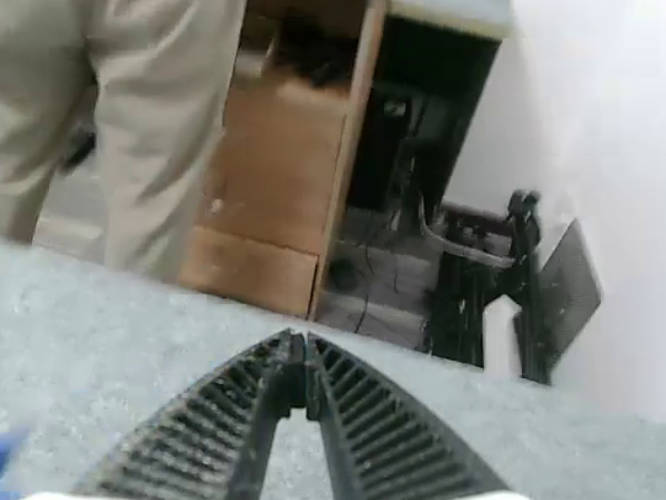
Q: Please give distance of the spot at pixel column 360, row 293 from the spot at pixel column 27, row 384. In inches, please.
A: The vector from the spot at pixel column 360, row 293 to the spot at pixel column 27, row 384 has a length of 42.3 inches.
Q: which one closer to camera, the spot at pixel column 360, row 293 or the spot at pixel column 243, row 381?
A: In the depth comparison of the spot at pixel column 360, row 293 and the spot at pixel column 243, row 381, the closer one is the spot at pixel column 243, row 381.
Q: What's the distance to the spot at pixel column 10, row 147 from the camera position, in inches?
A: The camera is separated from the spot at pixel column 10, row 147 by 32.0 inches.
